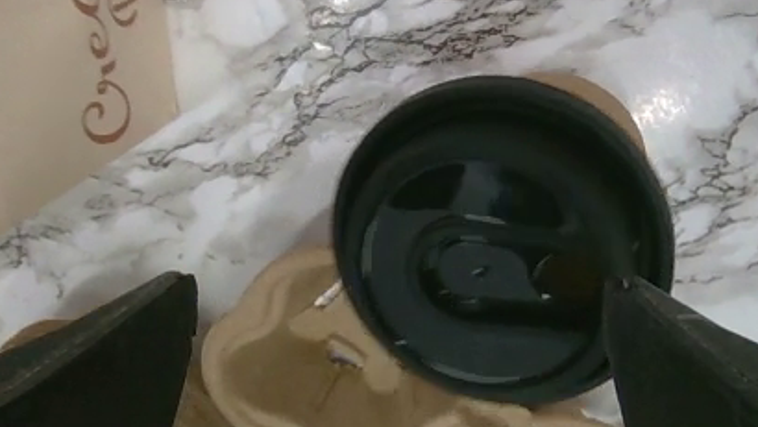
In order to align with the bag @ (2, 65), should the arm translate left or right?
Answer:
Left, as far as I can tell.
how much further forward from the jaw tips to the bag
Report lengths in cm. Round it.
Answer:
7 centimetres or so.
